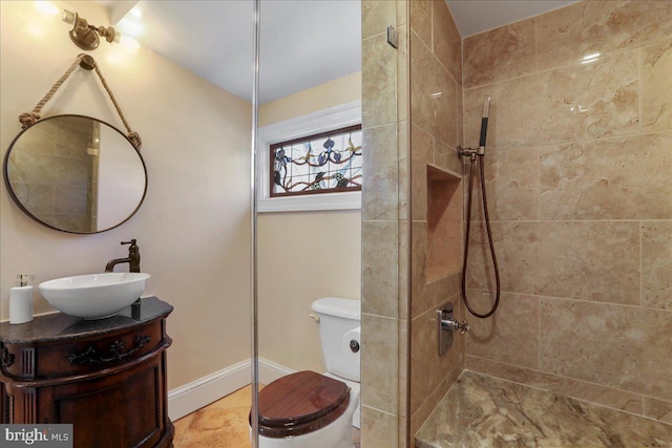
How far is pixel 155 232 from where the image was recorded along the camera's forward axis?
1405 mm

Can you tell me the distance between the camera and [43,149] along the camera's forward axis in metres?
1.23

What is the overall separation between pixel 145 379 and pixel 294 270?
0.75m

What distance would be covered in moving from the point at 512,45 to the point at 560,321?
4.60 feet

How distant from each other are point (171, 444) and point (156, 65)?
1.61m

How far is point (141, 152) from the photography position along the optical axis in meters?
1.42

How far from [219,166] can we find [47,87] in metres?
0.67

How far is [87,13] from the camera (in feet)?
4.24

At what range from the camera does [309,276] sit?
1.32 meters

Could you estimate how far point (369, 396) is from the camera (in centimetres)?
120

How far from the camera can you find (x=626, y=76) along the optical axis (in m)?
1.42

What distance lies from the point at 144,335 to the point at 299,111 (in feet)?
3.63

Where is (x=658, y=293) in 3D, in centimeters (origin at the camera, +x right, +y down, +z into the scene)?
(135, 29, 136)

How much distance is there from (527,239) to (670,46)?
96 cm

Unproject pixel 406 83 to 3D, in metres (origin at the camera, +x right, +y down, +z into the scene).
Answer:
(0.25, -0.50, 1.16)

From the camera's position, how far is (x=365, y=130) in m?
1.24

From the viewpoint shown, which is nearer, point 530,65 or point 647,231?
point 647,231

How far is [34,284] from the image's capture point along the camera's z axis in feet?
3.79

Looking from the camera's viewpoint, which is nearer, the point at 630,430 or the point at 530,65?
the point at 630,430

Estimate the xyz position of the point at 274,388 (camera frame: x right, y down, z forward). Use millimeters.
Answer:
(-246, 660, 1297)
